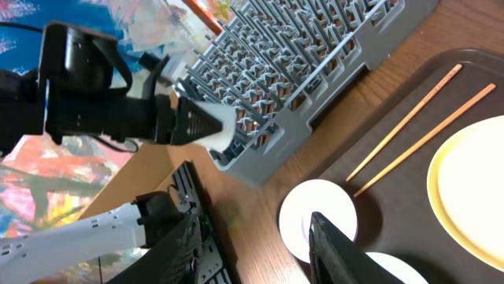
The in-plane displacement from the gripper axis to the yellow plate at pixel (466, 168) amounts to 27.6cm right and 9.5cm down.
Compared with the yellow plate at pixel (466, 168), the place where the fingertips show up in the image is lower.
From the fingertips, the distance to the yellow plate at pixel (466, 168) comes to 36.0cm.
